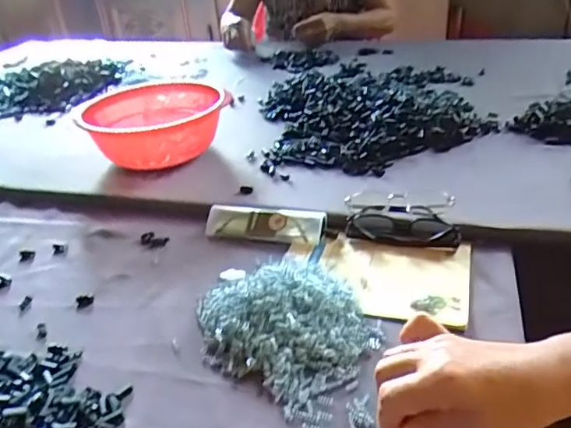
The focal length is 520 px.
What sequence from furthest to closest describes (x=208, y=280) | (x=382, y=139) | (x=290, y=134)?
(x=290, y=134) > (x=382, y=139) > (x=208, y=280)

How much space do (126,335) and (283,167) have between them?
36.4cm

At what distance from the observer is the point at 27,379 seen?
1.585 ft

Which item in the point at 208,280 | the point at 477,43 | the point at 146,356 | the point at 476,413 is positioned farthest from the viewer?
the point at 477,43

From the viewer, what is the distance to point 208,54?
1416 mm

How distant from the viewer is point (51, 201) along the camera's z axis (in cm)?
80.7

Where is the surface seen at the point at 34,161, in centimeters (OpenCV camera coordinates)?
(-47.7, -10.0, 98.7)

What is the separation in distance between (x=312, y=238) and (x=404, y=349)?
27.2 centimetres

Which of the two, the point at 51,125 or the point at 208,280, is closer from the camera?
the point at 208,280

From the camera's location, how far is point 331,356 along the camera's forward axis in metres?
0.48

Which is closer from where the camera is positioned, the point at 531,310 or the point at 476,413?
the point at 476,413

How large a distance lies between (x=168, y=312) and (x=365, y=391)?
22.9 centimetres

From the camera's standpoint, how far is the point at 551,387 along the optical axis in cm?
34.3

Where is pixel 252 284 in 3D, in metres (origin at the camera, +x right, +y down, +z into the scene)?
(-0.035, 0.073, 0.535)

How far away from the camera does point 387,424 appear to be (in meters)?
0.38

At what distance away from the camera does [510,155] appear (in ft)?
2.56

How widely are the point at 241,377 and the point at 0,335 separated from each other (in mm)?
280

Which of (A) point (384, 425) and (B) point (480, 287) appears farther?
(B) point (480, 287)

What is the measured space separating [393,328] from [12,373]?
368mm

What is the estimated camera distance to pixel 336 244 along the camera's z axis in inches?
25.33

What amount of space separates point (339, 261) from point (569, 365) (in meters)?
0.30

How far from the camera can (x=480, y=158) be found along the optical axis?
77.6cm

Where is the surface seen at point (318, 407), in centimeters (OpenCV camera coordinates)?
(2.8, 16.4, 43.8)
